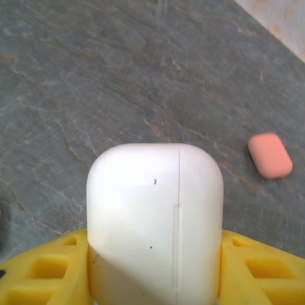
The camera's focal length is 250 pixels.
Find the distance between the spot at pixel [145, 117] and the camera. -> 13.3 in.
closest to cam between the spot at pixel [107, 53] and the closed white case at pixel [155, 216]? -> The closed white case at pixel [155, 216].
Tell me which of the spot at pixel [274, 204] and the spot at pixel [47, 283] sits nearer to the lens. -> The spot at pixel [47, 283].
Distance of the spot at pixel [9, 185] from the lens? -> 10.9 in.
